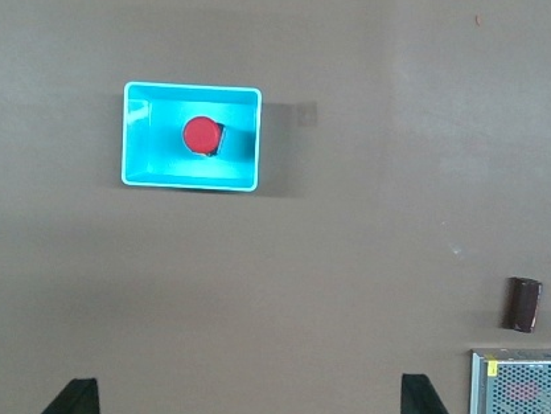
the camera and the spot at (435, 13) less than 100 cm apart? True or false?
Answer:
true
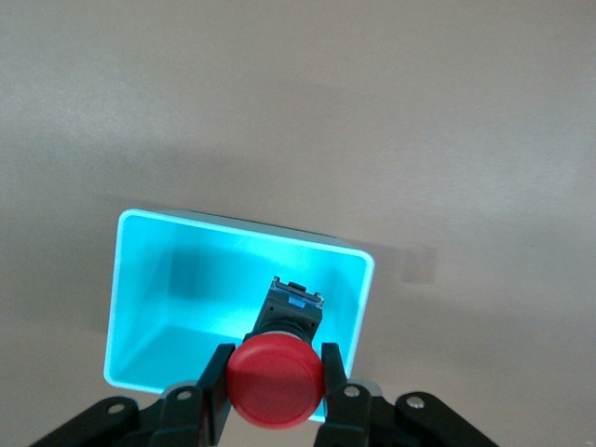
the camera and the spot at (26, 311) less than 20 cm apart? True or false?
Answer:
false
